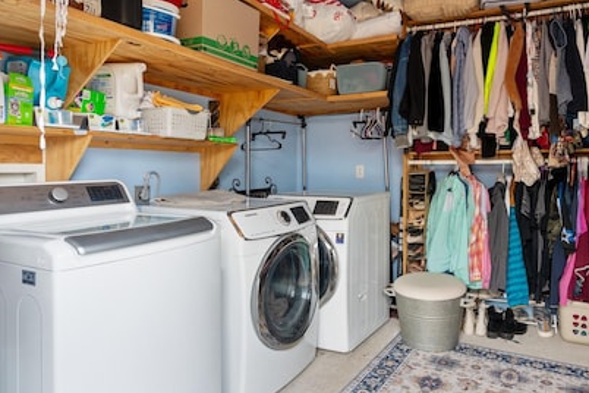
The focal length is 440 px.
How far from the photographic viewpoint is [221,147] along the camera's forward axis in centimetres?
272

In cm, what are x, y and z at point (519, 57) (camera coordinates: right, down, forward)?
(136, -83, 247)

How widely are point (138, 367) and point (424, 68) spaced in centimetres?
228

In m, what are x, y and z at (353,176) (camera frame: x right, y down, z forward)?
(0.50, -0.17, 3.64)

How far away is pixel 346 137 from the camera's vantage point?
3.65 meters

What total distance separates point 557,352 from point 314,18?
255 cm

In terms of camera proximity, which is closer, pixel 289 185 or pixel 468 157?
pixel 468 157

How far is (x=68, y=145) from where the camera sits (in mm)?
1934

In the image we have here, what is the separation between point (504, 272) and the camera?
2.77 meters

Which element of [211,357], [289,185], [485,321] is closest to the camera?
[211,357]

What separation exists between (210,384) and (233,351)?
0.76ft

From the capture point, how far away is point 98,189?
1.94 meters

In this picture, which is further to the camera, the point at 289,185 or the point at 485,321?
the point at 289,185

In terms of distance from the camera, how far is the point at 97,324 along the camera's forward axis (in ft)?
4.41

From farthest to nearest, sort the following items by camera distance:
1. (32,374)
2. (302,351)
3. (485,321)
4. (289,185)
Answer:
(289,185) > (485,321) > (302,351) > (32,374)

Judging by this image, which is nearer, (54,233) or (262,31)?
(54,233)

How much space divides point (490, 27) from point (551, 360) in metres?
2.02

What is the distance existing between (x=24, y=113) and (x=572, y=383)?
2.70 metres

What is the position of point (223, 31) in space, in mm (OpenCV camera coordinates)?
(-337, -800, 2109)

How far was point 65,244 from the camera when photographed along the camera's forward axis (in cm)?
131

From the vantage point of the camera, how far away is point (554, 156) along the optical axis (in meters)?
2.61

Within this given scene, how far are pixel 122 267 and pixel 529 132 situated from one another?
230 cm

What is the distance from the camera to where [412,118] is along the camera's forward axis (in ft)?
8.98
